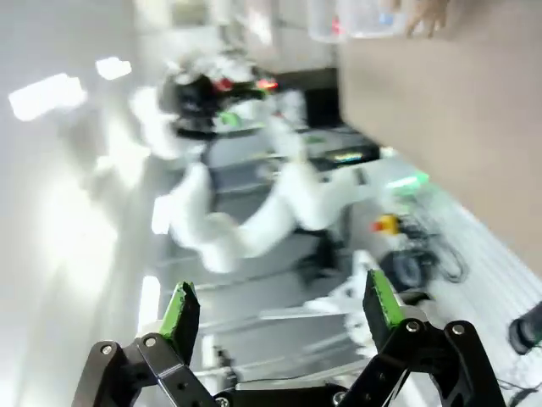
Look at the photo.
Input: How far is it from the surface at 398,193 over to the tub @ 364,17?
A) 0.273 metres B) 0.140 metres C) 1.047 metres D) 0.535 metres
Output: D) 0.535 metres
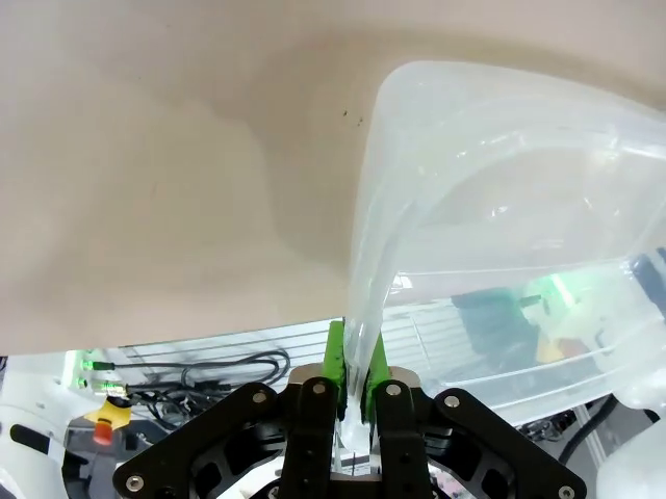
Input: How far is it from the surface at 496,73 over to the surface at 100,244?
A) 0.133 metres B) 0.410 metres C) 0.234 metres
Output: C) 0.234 metres
